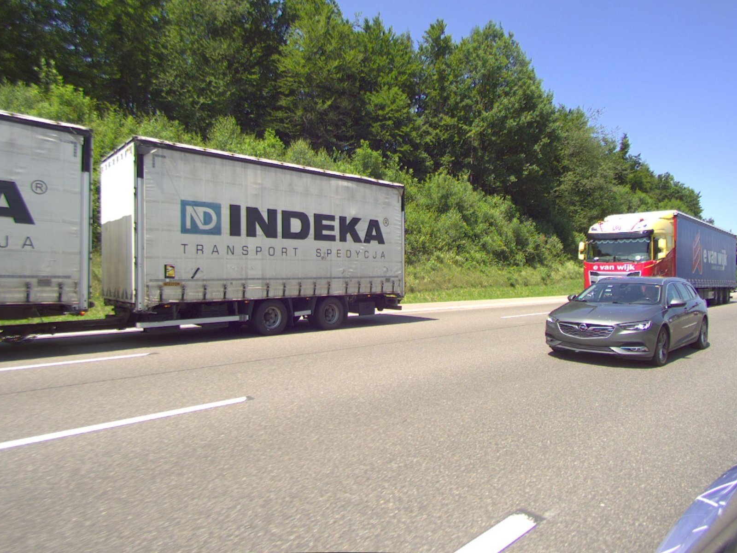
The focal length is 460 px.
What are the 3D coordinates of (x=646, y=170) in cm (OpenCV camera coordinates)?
(4769, -1758, 8101)

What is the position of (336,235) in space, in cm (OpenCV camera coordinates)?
(-85, -104, 1200)

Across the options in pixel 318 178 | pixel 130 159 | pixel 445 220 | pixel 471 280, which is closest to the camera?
pixel 130 159

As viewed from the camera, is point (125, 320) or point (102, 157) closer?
point (102, 157)

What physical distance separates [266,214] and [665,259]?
50.1ft

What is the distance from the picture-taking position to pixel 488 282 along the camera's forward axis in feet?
112

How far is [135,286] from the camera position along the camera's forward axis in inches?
392

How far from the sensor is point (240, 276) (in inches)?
396

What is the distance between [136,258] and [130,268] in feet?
1.77

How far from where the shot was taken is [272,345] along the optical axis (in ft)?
29.7

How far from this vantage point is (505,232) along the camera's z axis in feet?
138

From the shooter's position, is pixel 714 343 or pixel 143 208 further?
pixel 714 343

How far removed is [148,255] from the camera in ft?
30.3

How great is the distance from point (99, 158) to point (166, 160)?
3.88 ft

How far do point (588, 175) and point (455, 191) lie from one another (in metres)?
36.3

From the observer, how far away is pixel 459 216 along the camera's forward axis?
121 feet

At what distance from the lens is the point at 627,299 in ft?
32.7

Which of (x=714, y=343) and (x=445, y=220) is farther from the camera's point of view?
(x=445, y=220)

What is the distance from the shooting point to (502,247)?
128 feet

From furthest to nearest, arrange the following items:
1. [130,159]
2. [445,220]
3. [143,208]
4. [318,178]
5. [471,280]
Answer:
[445,220] → [471,280] → [318,178] → [130,159] → [143,208]

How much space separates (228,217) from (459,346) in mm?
5588

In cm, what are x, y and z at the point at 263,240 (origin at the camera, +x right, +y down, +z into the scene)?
(-245, -80, 1052)

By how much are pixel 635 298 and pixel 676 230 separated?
11287 millimetres
